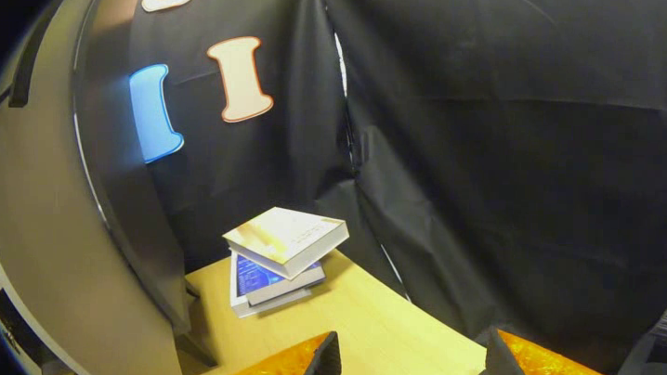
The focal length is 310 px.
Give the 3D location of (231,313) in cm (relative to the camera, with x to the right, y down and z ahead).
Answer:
(-21.5, 26.5, 51.3)

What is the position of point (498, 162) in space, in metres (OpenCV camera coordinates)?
(0.336, -0.065, 0.544)

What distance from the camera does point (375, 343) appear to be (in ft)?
1.218

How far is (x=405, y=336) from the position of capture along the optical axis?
36.9cm

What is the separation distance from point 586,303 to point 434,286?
0.441 metres

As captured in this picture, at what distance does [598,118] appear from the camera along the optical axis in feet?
1.112

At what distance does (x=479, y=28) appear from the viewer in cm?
46.6

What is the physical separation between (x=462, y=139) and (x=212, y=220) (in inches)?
27.12

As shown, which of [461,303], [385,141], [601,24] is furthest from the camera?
[385,141]

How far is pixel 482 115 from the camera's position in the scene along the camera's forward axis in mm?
541

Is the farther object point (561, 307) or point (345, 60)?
point (345, 60)

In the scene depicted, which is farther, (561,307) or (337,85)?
(337,85)

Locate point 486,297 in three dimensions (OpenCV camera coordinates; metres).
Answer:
(0.404, 0.341, 0.675)

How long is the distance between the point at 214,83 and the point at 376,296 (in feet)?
2.457

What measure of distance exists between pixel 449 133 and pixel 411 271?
48.1cm

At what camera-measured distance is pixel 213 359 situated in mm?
387

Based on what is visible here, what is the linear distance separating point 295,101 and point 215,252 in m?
0.560

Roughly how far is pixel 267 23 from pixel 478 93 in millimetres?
724

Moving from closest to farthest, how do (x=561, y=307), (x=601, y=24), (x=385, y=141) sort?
1. (x=601, y=24)
2. (x=561, y=307)
3. (x=385, y=141)

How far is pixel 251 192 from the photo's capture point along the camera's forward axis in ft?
2.788

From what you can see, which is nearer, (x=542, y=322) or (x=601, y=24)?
(x=601, y=24)

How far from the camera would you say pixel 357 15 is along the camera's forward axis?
0.752 meters

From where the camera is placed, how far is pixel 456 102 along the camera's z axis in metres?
0.584
